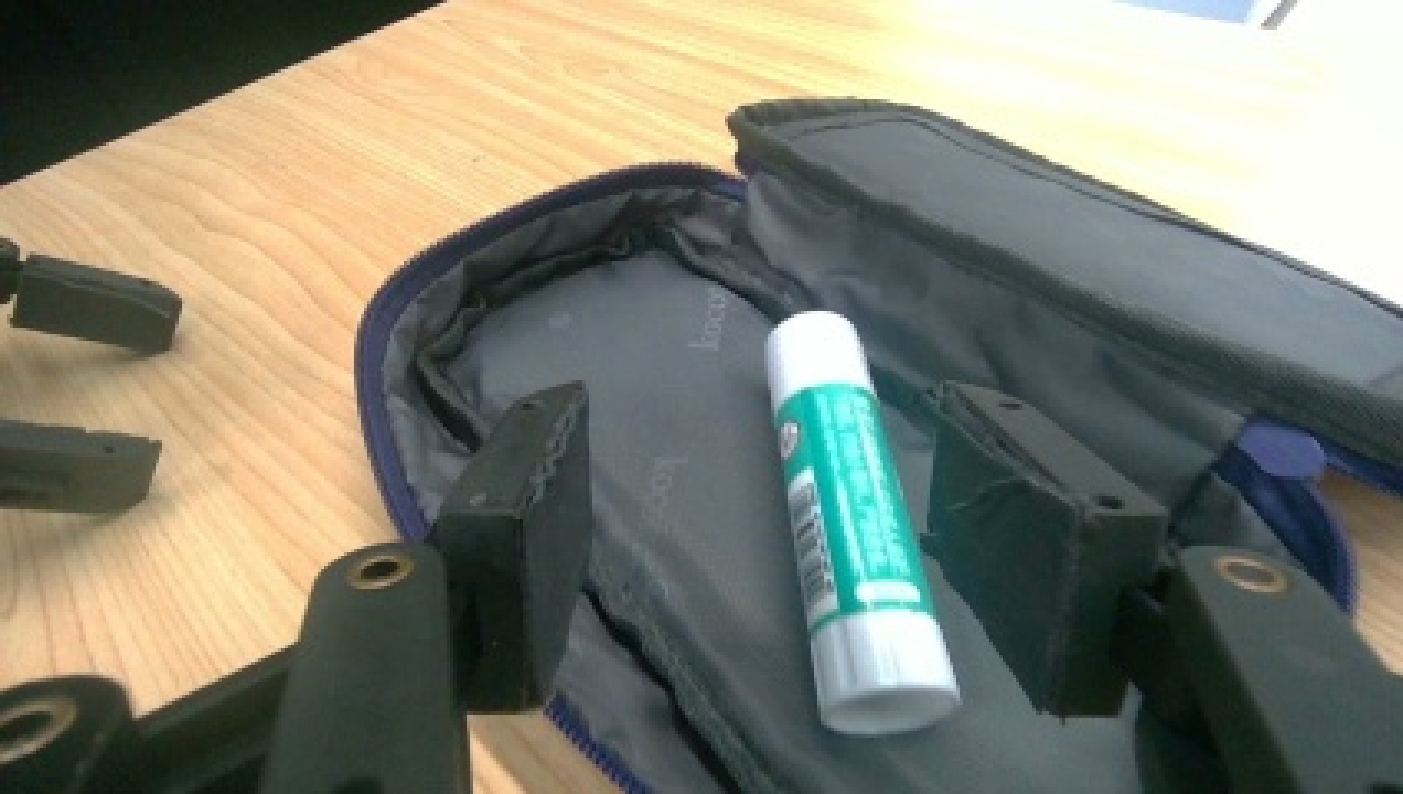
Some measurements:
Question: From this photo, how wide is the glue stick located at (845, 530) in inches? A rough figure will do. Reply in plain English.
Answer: In reality, the glue stick located at (845, 530) is 1 inch wide.

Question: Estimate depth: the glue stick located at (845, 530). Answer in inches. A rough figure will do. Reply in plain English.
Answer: The depth of the glue stick located at (845, 530) is 6 inches.

